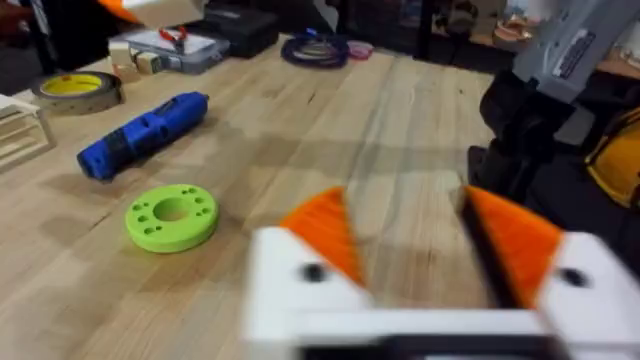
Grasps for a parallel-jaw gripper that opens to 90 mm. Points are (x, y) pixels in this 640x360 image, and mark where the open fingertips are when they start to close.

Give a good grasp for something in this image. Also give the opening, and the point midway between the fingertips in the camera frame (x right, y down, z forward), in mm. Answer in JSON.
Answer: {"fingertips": [[170, 218], [218, 251]], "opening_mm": 71, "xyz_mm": [-125, 51, 369]}

